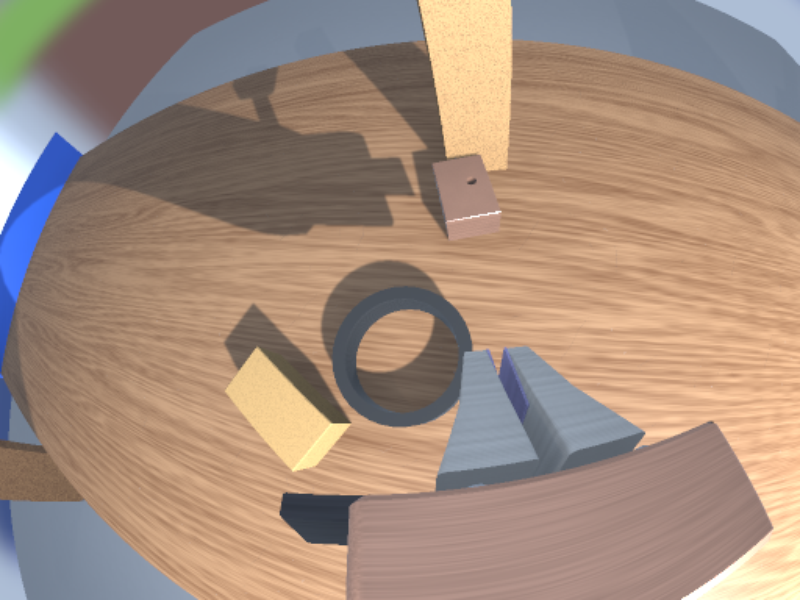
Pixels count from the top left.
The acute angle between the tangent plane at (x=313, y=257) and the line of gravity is 90°.
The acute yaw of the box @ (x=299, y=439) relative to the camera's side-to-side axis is 39°.
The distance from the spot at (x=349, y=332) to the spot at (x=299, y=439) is 8cm.
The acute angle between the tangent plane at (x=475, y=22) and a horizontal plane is 90°.
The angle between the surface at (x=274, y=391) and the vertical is 90°.
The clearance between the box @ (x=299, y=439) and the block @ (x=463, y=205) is 15cm.
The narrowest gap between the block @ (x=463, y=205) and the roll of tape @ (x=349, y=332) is 5cm.
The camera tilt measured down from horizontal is 67°.
